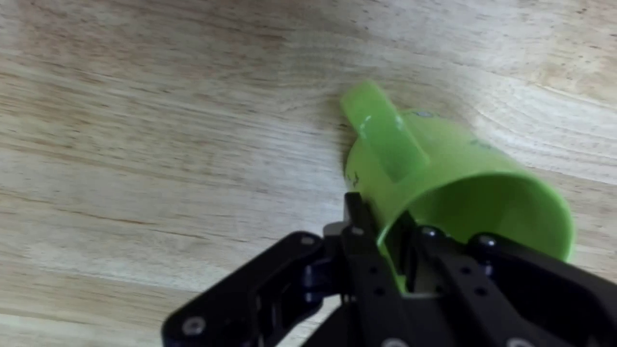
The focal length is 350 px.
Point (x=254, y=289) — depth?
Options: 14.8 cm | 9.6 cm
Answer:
9.6 cm
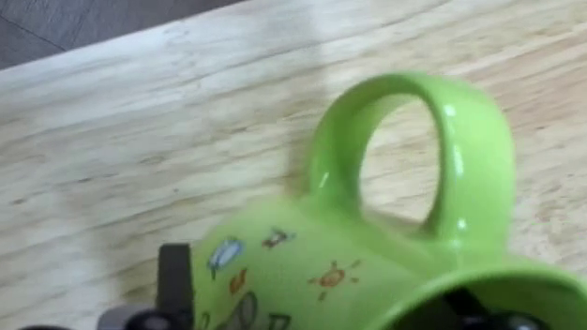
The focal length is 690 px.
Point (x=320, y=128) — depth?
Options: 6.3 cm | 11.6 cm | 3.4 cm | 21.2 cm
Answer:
21.2 cm
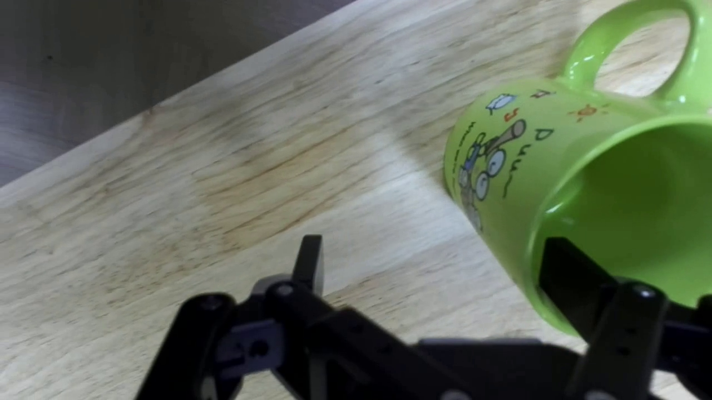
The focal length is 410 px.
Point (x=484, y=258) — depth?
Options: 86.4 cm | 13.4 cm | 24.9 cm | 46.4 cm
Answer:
24.9 cm
